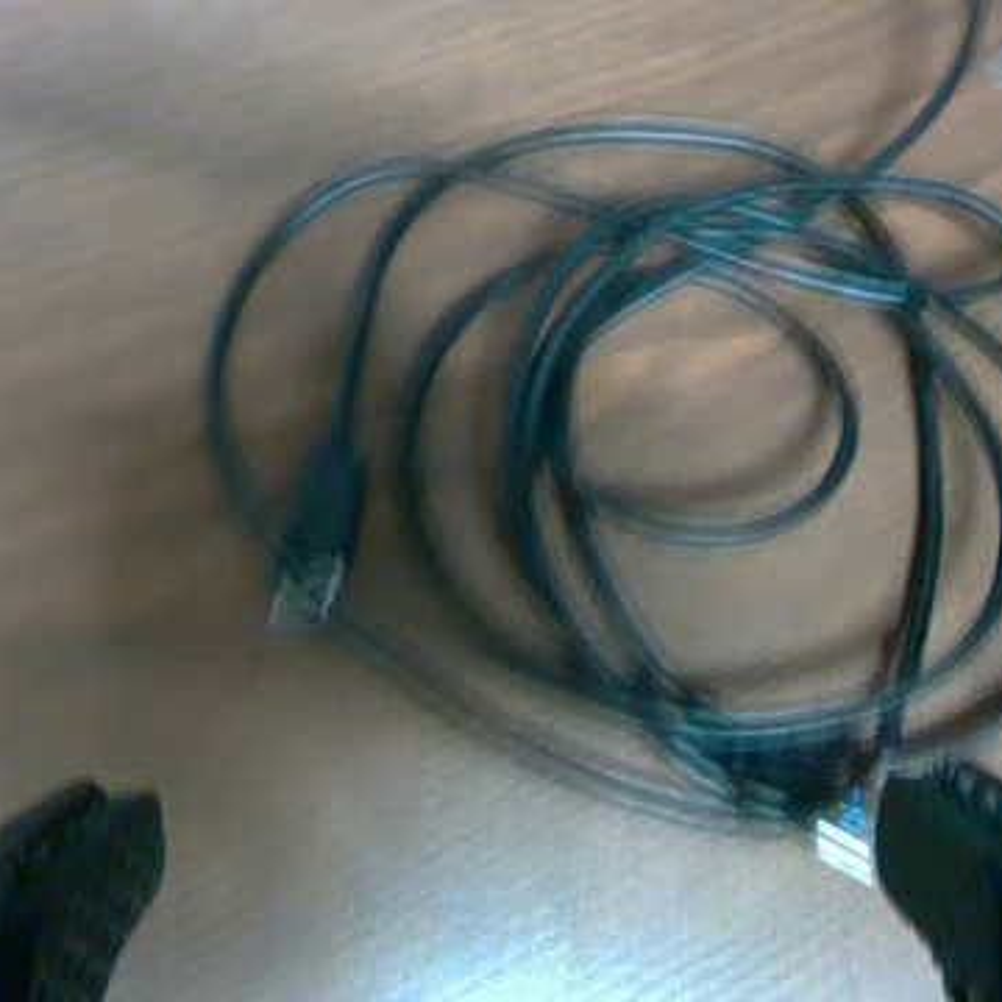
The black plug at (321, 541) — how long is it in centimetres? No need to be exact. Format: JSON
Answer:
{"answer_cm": 4}
